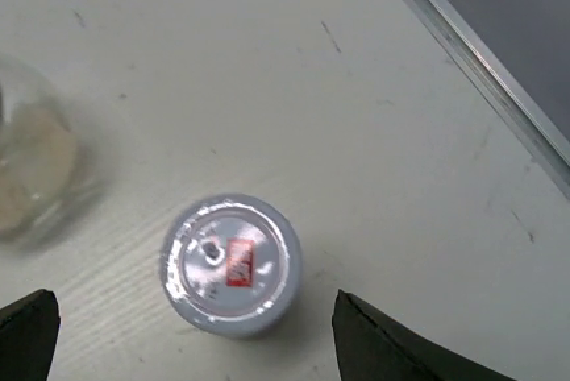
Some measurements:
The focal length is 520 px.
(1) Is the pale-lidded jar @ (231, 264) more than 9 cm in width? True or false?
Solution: false
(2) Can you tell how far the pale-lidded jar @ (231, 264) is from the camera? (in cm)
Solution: Close to 22.1 cm.
